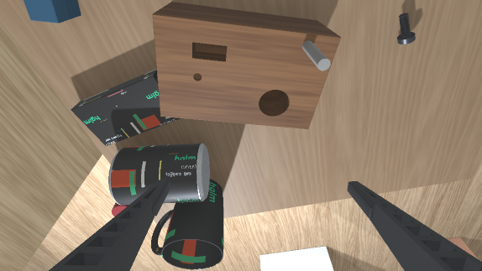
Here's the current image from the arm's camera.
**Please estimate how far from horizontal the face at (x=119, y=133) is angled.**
0°

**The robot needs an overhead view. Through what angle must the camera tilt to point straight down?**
39°

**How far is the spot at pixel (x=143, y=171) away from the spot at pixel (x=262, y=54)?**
19 cm

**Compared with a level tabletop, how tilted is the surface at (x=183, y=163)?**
64°

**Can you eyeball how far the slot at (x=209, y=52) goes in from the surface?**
2 cm

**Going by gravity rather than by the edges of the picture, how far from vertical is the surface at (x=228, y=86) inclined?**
90°

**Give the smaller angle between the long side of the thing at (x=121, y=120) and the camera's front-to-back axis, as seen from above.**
70°

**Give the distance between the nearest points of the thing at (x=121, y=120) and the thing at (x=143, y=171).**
1 cm

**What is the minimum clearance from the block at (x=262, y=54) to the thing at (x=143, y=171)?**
6 cm

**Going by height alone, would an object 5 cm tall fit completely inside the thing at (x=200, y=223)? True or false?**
true

